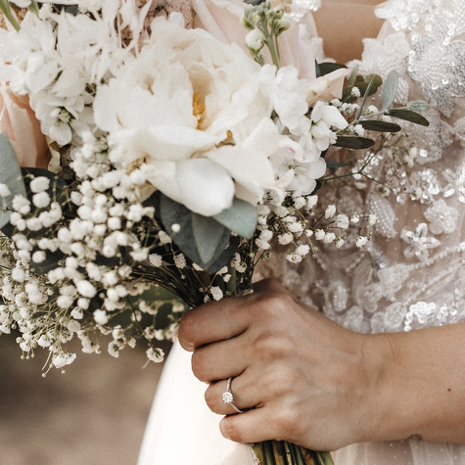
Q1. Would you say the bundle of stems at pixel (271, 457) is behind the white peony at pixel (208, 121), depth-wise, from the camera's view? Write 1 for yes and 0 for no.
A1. 1

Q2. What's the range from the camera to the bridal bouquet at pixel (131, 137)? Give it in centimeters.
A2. 49.3 cm

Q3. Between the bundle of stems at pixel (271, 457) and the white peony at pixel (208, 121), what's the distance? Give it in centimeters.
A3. 20.7 cm

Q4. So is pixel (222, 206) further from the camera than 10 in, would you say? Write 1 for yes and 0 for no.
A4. 1

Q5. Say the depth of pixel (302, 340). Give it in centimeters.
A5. 59.8 cm

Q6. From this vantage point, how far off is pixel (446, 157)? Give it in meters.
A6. 0.684 m

